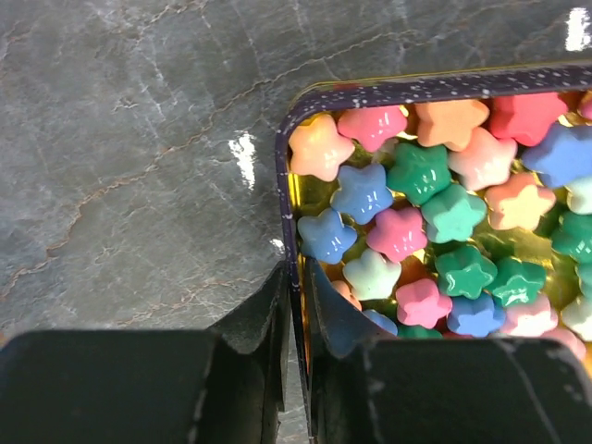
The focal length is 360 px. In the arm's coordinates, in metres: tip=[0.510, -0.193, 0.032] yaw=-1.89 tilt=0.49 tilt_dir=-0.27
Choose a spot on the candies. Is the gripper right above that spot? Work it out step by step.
Candies: pixel (408, 232)
Going straight down, the gripper lands at: (297, 268)
Offset right in the image: about 0.042 m
Offset up in the image: about 0.018 m
Image right, in the arm's axes = (cos(yaw), sin(yaw)) = (cos(-1.89), sin(-1.89)) = (-0.314, -0.949)
Image up, in the arm's axes = (-sin(yaw), cos(yaw)) = (0.949, -0.314)
Move = offset right * image right + offset up * image up = 0.042 * (-0.314, -0.949) + 0.018 * (0.949, -0.314) = (0.004, -0.046) m
Target = tip + move = (0.510, -0.193) + (0.004, -0.046) = (0.514, -0.239) m
Distance to move = sqrt(0.004^2 + (-0.046)^2) = 0.046 m
Lined up (within 0.02 m)? 0.046 >= 0.02, so no
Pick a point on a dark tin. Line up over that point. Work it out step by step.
Dark tin: pixel (415, 89)
Going straight down, the gripper lands at: (297, 268)
Offset right in the image: about 0.035 m
Offset up in the image: about 0.070 m
Image right, in the arm's axes = (cos(yaw), sin(yaw)) = (cos(-1.89), sin(-1.89)) = (-0.314, -0.949)
Image up, in the arm's axes = (-sin(yaw), cos(yaw)) = (0.949, -0.314)
Move = offset right * image right + offset up * image up = 0.035 * (-0.314, -0.949) + 0.070 * (0.949, -0.314) = (0.055, -0.055) m
Target = tip + move = (0.510, -0.193) + (0.055, -0.055) = (0.565, -0.248) m
Distance to move = sqrt(0.055^2 + (-0.055)^2) = 0.078 m
Lined up before the move (within 0.02 m)? 0.078 >= 0.02, so no
